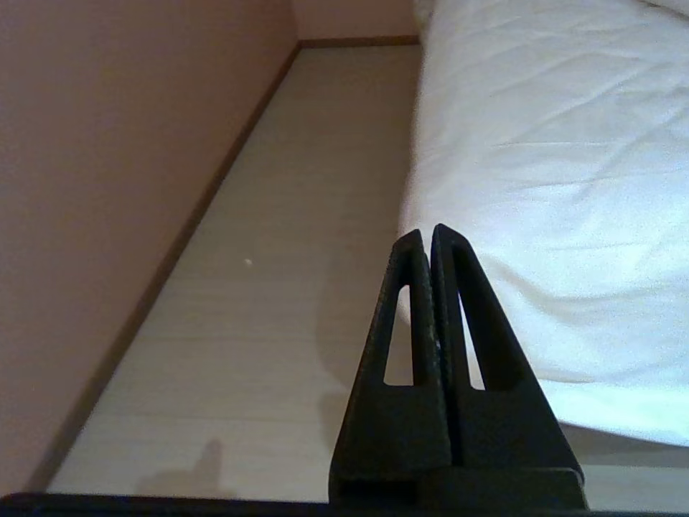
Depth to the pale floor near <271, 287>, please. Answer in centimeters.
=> 118.1
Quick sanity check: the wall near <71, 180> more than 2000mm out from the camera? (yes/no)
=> No
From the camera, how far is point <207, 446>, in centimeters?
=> 90.3
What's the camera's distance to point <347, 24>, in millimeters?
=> 2295
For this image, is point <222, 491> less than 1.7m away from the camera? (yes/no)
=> Yes
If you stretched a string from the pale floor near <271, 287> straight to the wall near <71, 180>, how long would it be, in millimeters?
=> 470
